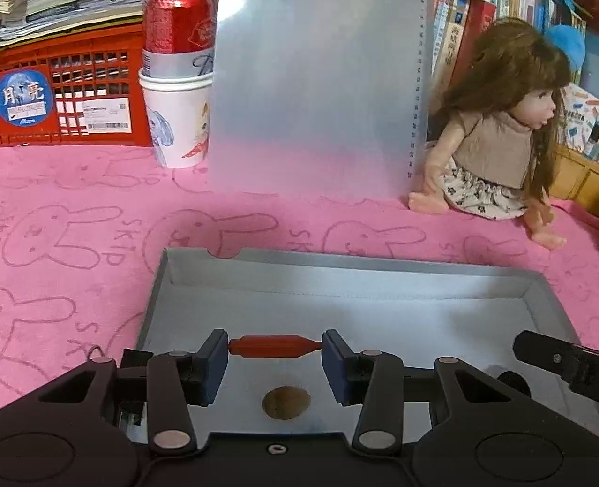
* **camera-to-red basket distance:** 30.7 cm.
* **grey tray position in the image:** (378, 270)
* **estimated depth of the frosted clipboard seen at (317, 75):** 31.2 cm.
